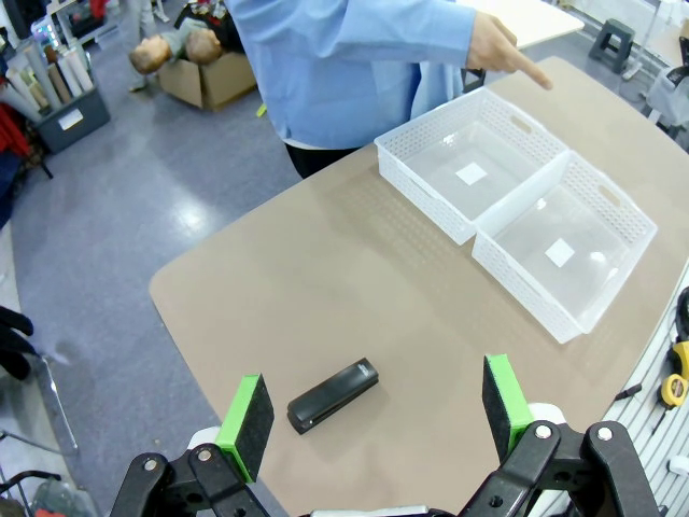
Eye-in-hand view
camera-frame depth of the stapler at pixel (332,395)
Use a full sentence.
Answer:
The distance from the camera to the stapler at pixel (332,395) is 43.3 cm.
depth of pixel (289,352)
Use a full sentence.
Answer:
The distance from the camera to pixel (289,352) is 50.5 cm.
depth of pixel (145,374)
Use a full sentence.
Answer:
The distance from the camera to pixel (145,374) is 137.1 cm.
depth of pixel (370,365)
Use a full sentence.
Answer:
The distance from the camera to pixel (370,365) is 45.8 cm.
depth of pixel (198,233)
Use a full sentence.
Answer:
The distance from the camera to pixel (198,233) is 173.0 cm.
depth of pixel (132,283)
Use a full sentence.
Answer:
The distance from the camera to pixel (132,283) is 159.1 cm.
